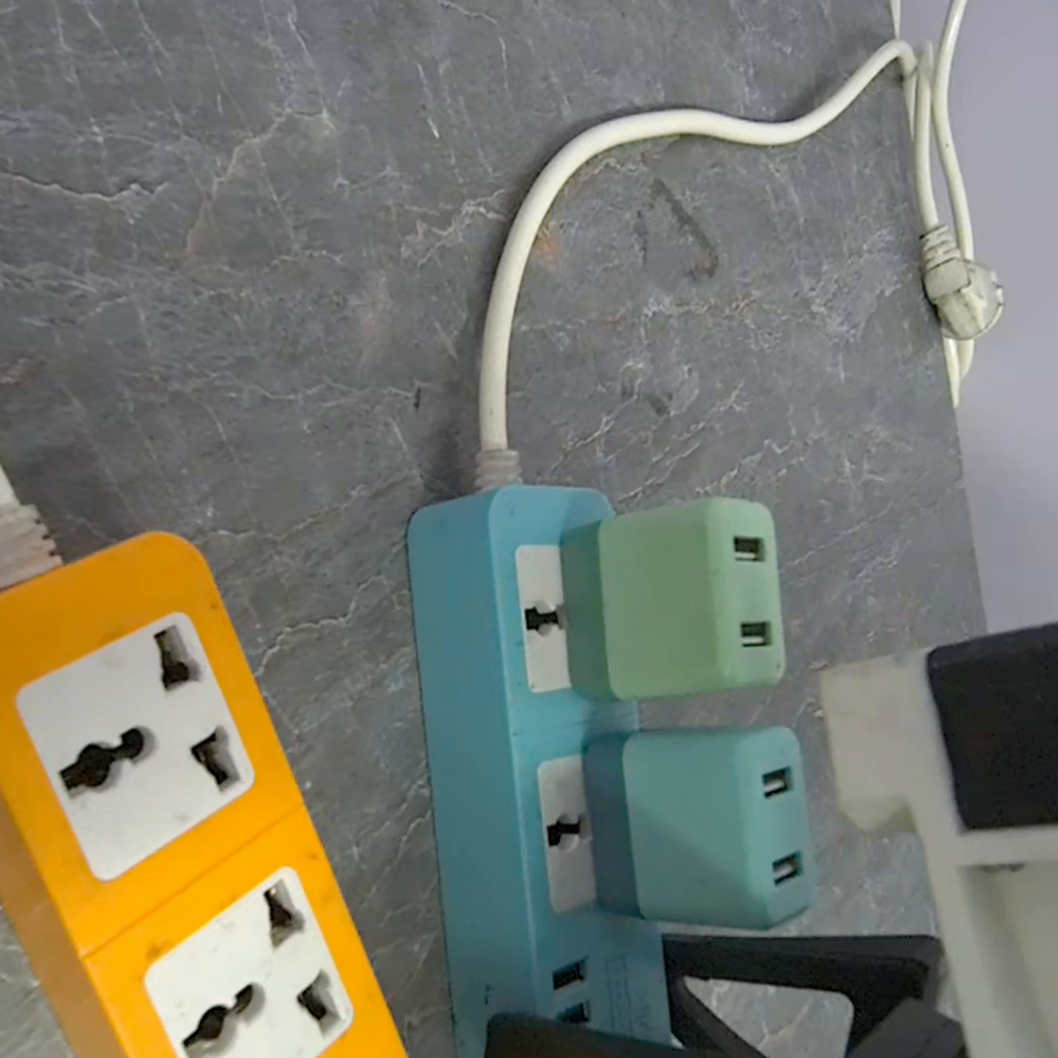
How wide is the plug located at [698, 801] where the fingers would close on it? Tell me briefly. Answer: 0.049 m wide.
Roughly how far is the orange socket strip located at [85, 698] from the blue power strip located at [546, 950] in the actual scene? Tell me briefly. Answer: About 0.124 m, straight-line.
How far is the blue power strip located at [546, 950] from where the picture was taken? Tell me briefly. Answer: Roughly 0.230 m from the viewpoint.
